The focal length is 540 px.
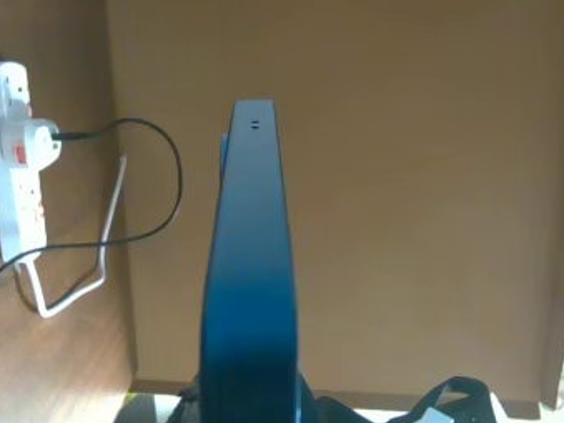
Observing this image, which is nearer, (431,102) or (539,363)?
(431,102)

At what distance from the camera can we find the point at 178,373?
1057 millimetres

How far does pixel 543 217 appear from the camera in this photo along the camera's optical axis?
93.8 centimetres

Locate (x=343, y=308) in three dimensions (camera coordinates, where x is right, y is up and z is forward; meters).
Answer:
(0.111, -0.177, 0.994)

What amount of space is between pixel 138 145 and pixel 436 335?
0.637 m

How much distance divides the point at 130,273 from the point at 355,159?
464mm

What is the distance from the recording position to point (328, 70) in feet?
2.923

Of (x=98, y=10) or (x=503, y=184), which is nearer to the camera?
(x=98, y=10)

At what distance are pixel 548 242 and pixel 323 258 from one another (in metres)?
0.388

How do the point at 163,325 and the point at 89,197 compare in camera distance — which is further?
the point at 163,325

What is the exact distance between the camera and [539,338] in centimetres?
99.1

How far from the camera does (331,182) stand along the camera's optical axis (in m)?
0.935

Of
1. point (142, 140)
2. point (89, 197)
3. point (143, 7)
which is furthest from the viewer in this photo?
point (142, 140)

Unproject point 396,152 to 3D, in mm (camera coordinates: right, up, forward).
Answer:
(192, 100, 919)

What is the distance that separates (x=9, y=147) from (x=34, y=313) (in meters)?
0.219

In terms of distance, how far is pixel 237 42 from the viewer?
0.887m

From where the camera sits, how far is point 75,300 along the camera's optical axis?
29.84 inches

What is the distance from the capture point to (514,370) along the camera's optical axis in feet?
3.307

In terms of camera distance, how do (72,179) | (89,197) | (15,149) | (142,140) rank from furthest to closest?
(142,140)
(89,197)
(72,179)
(15,149)

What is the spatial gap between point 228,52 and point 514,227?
1.874 feet

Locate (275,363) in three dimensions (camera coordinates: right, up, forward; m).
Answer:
(-0.001, -0.018, 0.066)

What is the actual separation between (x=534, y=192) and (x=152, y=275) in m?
0.692

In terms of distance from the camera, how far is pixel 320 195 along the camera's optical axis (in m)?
0.942
